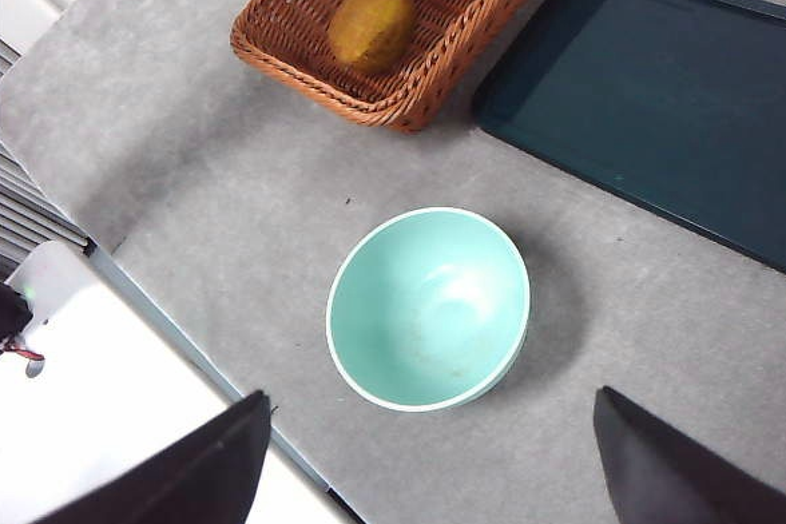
Q1. To reach the flat dark rectangular tray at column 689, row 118, how far do I go left or right, up or down, forward or back, in millimetres?
A1. 163 millimetres right, 20 millimetres up, 286 millimetres forward

Q2. Distance from the jaw tips to the bowl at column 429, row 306 along the approach axis, in millimetres?
A2. about 250 millimetres

